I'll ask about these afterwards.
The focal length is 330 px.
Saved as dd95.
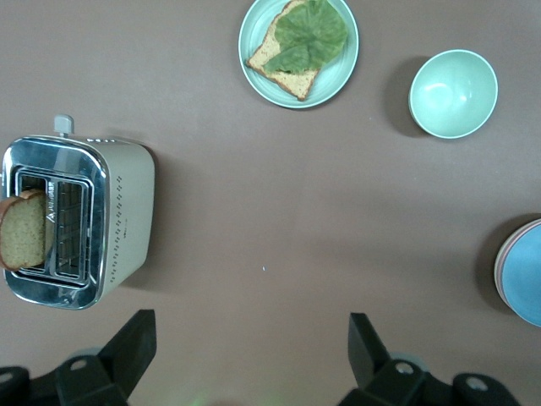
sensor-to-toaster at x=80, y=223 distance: 486 mm
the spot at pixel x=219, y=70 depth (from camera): 576 mm
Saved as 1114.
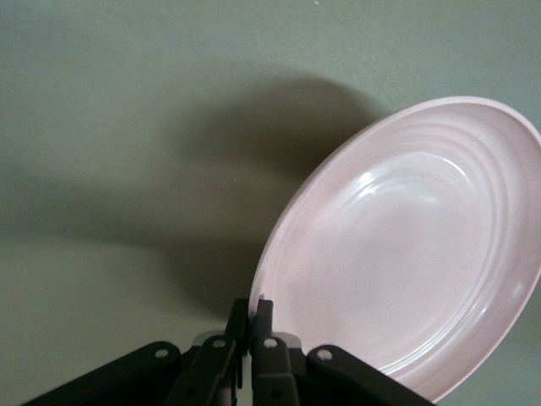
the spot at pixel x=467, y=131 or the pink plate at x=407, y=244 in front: the spot at pixel x=467, y=131
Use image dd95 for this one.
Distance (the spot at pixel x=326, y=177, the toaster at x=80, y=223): 409 mm
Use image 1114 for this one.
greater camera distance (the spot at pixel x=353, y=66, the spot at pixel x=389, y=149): the spot at pixel x=353, y=66
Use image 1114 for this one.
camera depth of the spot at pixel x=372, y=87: 217 mm
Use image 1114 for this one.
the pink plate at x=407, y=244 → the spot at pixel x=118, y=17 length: 202 mm
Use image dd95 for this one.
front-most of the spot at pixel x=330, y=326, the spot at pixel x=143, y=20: the spot at pixel x=143, y=20
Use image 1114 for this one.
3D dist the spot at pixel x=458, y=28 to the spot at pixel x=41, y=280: 324 mm
